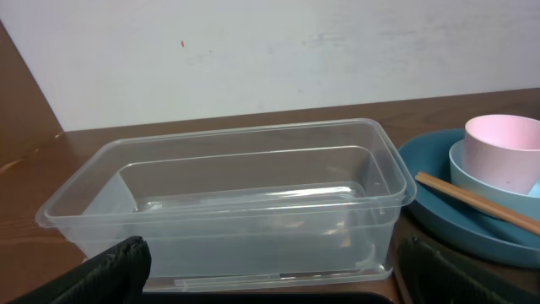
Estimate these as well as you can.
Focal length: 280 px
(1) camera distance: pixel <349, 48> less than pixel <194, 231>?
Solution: No.
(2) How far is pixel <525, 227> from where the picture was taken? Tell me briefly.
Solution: The camera is separated from pixel <525, 227> by 22.8 cm.
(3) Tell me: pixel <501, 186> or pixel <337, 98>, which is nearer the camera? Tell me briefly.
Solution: Out of pixel <501, 186> and pixel <337, 98>, closest to the camera is pixel <501, 186>.
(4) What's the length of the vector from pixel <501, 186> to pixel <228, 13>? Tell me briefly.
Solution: The real-world distance between pixel <501, 186> and pixel <228, 13> is approximately 50.8 cm.
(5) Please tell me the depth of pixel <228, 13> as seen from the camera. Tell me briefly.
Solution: The camera is separated from pixel <228, 13> by 53.0 cm.
